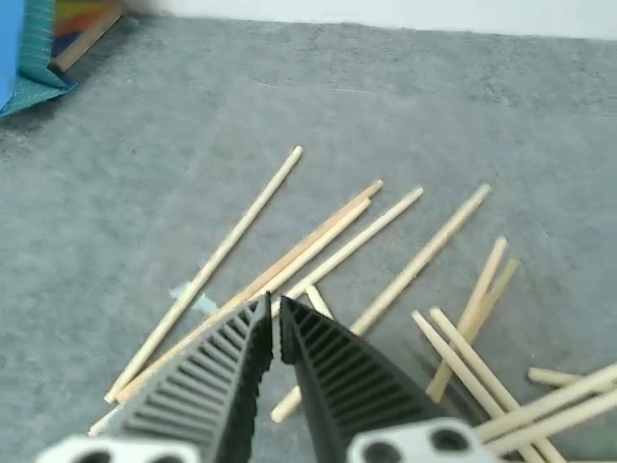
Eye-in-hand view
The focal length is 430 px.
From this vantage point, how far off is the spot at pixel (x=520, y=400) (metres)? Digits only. 0.198
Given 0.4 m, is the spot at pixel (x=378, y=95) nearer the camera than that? yes
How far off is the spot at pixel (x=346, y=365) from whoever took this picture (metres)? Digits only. 0.098
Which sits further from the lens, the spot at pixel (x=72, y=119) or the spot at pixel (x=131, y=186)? spot at pixel (x=72, y=119)
